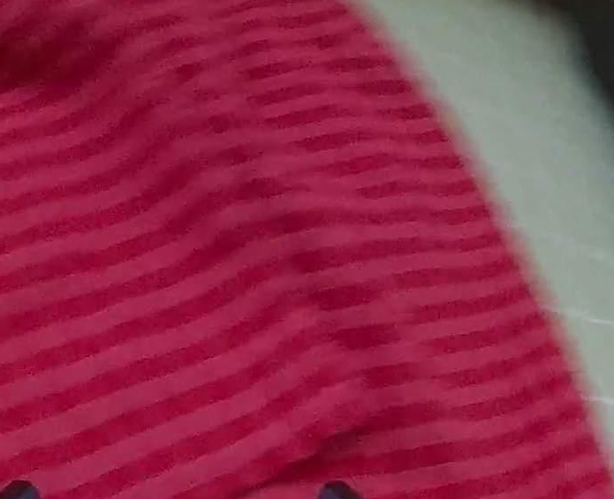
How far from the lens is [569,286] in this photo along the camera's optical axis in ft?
1.132

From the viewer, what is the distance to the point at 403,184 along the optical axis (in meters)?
0.300

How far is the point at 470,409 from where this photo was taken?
24.4 centimetres

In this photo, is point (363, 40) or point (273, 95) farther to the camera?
point (363, 40)

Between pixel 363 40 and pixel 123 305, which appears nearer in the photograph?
pixel 123 305

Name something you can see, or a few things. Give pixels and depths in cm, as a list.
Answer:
- red checked cloth (110,245): 22.7 cm

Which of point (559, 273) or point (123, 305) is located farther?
point (559, 273)

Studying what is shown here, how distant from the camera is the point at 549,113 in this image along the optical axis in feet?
1.479

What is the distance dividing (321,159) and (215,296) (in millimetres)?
89

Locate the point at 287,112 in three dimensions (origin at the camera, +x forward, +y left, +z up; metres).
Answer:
(0.294, 0.007, 0.062)

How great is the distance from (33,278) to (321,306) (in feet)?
0.332

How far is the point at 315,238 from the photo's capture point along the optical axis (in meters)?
0.245

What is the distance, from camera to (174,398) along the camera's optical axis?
7.89 inches

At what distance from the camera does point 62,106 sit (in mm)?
254

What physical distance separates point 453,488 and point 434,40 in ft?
1.039

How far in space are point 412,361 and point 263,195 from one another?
0.082 meters

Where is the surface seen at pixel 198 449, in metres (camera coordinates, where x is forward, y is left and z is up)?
(0.192, 0.032, -0.061)

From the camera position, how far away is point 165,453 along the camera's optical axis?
0.617ft
